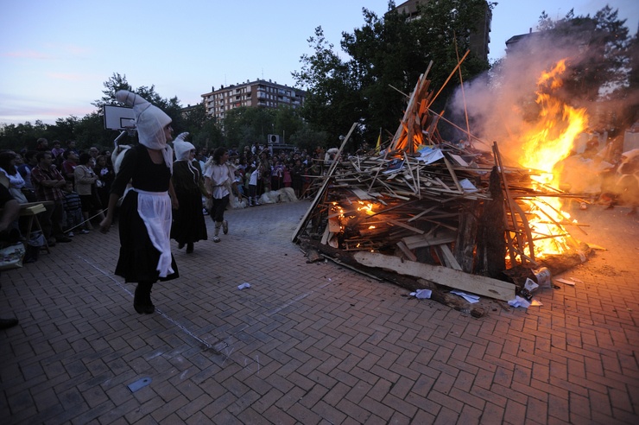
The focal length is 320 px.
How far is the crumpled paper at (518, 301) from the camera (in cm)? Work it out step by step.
Edge pixels: (508, 301), (528, 307)
Physical size ≈ 27.8 cm
Size in the image = √((528 - 508)² + (307 - 301)²) = 21 px
Depth = focal length × physical size / size in the image = 320 × 27.8 / 21 = 423.6 cm
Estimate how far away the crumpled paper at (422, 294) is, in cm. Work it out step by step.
Edge pixels: (409, 294), (431, 294)
Physical size ≈ 31.1 cm
Size in the image = 431 - 409 = 22 px
Depth = focal length × physical size / size in the image = 320 × 31.1 / 22 = 452.4 cm
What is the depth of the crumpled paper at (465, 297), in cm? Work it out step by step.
Edge pixels: (450, 292), (479, 301)
Physical size ≈ 41.9 cm
Size in the image = √((479 - 450)² + (301 - 292)²) = 30 px
Depth = focal length × physical size / size in the image = 320 × 41.9 / 30 = 446.9 cm
